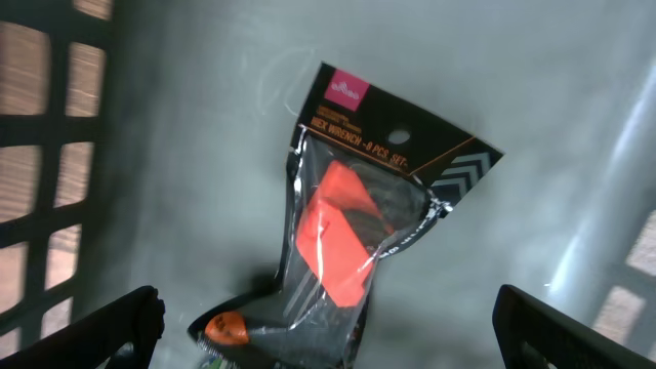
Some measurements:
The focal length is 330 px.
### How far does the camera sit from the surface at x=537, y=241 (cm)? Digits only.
15.8

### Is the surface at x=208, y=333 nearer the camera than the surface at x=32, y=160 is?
no

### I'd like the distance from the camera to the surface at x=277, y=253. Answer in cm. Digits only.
16.2

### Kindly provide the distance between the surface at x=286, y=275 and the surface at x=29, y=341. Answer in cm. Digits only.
10.5

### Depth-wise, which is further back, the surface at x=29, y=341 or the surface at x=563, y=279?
surface at x=563, y=279

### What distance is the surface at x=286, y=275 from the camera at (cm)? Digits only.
14.8

